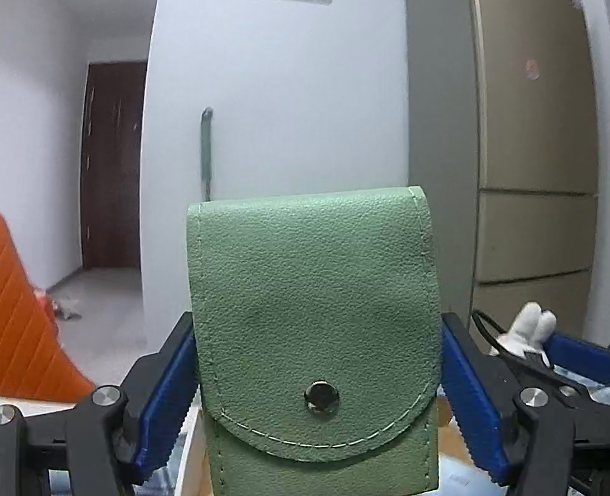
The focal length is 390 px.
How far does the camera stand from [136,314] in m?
2.693

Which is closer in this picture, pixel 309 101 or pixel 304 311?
pixel 304 311

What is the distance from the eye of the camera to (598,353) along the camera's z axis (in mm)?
156

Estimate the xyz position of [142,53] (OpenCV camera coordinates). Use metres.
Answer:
(-1.689, -1.943, 3.390)

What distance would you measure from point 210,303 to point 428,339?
0.062 m

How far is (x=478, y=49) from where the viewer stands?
2.875ft

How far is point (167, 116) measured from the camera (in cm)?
121.0

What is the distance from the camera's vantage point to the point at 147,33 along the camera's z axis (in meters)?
3.343

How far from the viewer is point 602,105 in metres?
1.158

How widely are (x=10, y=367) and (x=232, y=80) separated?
1.099 meters

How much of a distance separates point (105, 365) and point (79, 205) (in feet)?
7.608

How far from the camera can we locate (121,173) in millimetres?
3560

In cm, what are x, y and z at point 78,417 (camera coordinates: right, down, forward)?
(-5.0, 3.8, 7.0)

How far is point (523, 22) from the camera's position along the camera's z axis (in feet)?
2.858

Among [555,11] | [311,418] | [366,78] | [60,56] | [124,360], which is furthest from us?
[60,56]

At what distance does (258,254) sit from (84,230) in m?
4.171

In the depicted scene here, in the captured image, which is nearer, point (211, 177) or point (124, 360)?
point (211, 177)

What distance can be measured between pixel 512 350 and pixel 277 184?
1195mm

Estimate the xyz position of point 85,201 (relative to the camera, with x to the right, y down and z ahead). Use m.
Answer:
(-2.267, -0.437, 3.553)

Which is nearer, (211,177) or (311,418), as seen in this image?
(311,418)

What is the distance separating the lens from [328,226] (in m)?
0.106

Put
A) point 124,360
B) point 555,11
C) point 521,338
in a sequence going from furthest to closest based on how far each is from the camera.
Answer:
1. point 124,360
2. point 555,11
3. point 521,338

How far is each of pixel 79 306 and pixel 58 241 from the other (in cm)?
80.1
